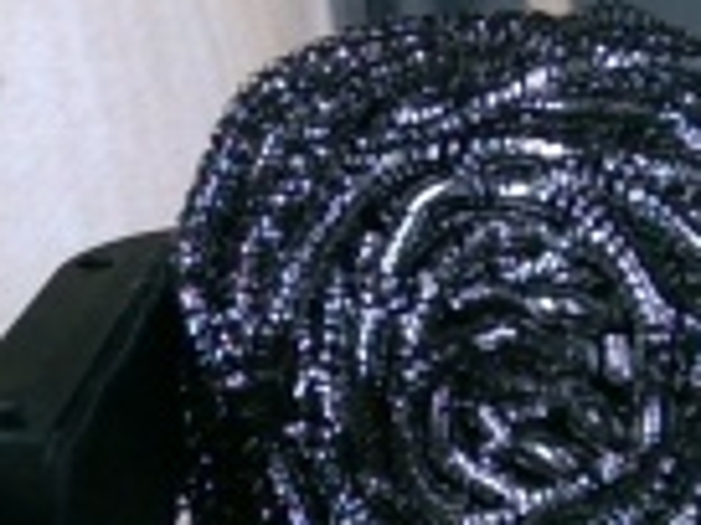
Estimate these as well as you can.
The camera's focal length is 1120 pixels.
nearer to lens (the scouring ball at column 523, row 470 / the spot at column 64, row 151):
The scouring ball at column 523, row 470
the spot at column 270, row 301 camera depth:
70 mm
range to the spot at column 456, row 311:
67 mm
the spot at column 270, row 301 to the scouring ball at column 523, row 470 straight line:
18 mm
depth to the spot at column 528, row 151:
67 mm
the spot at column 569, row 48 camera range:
70 mm
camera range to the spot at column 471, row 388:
67 mm
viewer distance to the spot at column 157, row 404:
80 mm
